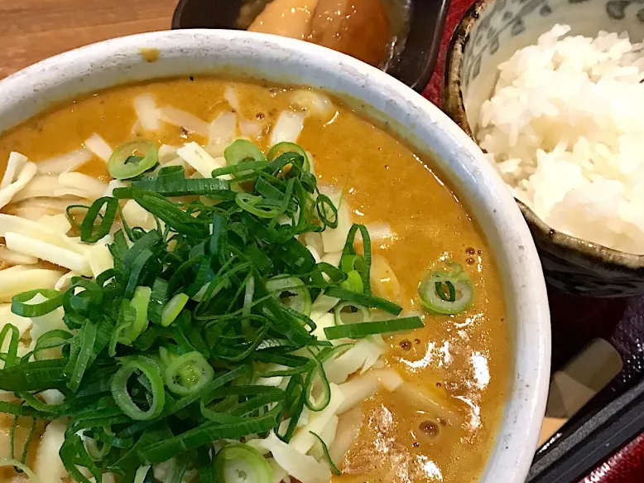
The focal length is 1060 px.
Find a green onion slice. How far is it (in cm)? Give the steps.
Pixel: (373, 327)
Edges: (325, 334), (421, 321)
Size in the image = √((421 - 325)² + (334 - 321)²) = 97 px
Real size ≈ 3.1 cm
Depth = focal length · real size / size in the image = 1060 · 3.1 / 97 = 33.9 cm
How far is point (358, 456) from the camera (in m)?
0.336
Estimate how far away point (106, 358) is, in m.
0.326
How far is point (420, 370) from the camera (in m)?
0.345
